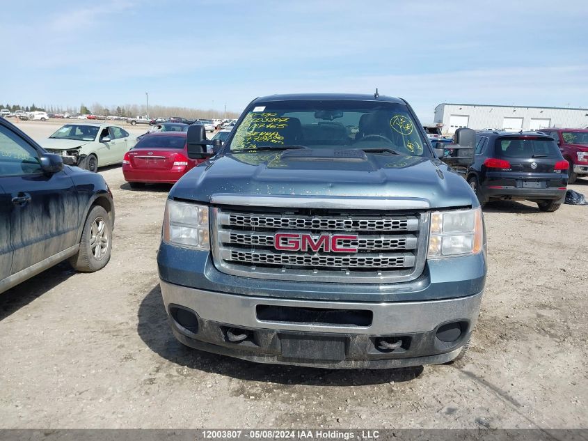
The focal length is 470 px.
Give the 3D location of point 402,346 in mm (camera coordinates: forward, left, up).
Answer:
(2742, -629, -730)

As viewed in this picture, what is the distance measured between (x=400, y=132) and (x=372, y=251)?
1.84 m

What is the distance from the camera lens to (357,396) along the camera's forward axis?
9.86ft

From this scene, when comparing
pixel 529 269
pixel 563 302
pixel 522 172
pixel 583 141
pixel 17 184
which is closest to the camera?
pixel 17 184

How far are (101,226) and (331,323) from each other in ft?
12.4

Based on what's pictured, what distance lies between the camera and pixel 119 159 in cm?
1678

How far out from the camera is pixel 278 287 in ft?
8.72

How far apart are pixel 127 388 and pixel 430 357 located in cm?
191

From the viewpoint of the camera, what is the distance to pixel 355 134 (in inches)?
163

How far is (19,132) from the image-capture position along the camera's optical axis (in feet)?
14.2

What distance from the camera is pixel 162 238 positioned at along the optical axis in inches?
120

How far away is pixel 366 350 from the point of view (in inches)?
106

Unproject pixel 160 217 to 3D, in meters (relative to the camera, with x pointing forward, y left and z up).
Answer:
(8.64, 2.44, 0.06)

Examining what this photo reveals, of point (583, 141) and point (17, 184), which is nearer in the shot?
point (17, 184)

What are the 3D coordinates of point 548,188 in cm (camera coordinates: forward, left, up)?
(962, -518, 65)

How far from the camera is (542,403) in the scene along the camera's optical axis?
9.74 ft

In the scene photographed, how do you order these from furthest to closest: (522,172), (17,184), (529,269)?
(522,172) > (529,269) > (17,184)

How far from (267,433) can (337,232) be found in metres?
1.18

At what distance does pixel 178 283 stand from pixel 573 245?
6.74m

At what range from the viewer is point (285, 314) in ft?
8.97

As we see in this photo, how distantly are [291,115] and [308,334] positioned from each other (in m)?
2.32

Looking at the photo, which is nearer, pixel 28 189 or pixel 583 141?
pixel 28 189

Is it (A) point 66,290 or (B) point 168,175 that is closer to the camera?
(A) point 66,290
